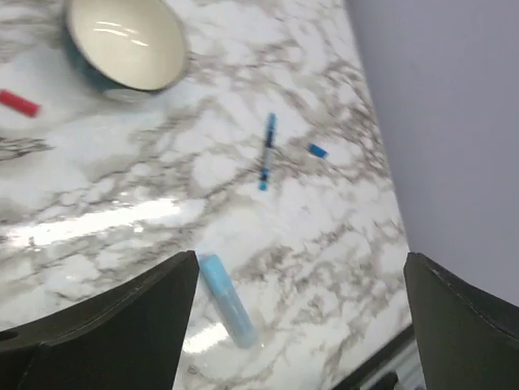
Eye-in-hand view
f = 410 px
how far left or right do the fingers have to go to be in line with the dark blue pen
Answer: 62 mm to the left, approximately.
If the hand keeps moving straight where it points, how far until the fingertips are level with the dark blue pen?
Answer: 339 mm from the fingertips.
